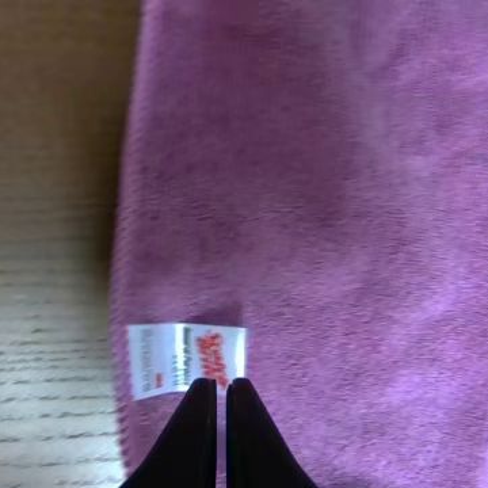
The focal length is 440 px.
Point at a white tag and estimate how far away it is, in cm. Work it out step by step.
Position in the image: (180, 353)
Endpoints: (131, 362), (244, 354)
Span in the image = √((244 - 131)² + (362 - 354)²) = 113 px
True span ≈ 3.4 cm
Distance from the camera = focal length · true span / span in the image = 440 · 3.4 / 113 = 13.2 cm
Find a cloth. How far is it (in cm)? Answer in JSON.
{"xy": [385, 209], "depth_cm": 13.7}
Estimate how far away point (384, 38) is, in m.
0.130
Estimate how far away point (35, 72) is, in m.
0.119
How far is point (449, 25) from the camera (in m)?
0.134
